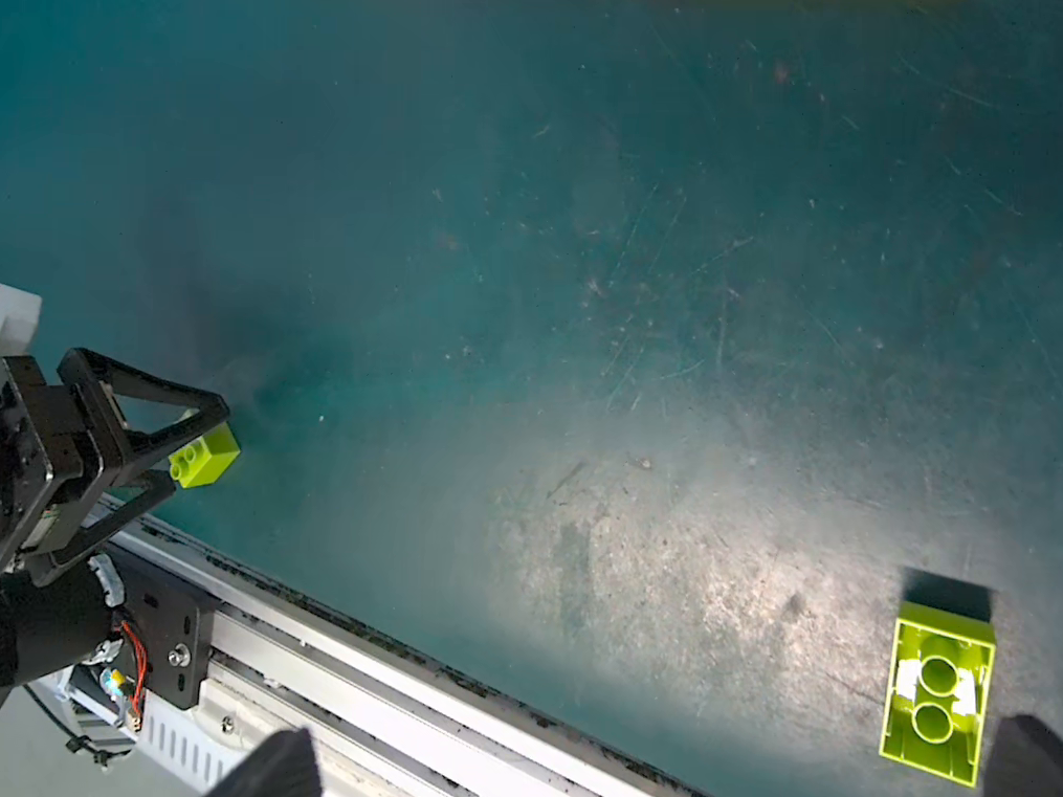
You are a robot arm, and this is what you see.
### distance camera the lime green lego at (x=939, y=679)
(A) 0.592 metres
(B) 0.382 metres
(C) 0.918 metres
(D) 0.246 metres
(D)

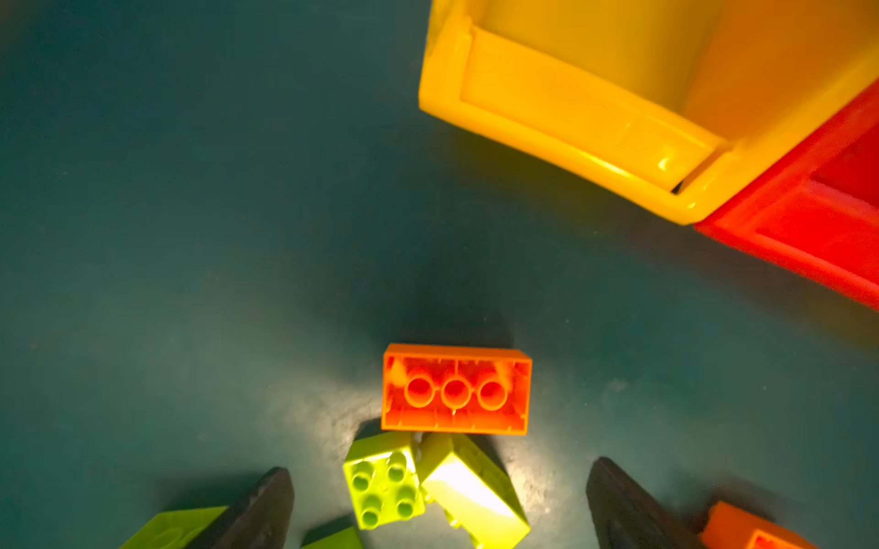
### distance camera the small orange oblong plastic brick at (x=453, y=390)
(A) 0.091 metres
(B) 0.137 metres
(B)

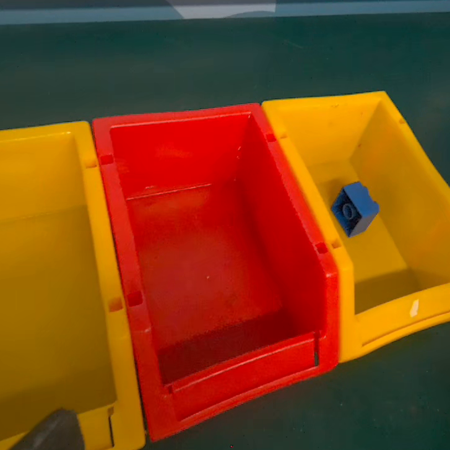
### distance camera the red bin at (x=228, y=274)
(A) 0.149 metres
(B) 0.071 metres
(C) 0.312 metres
(C)

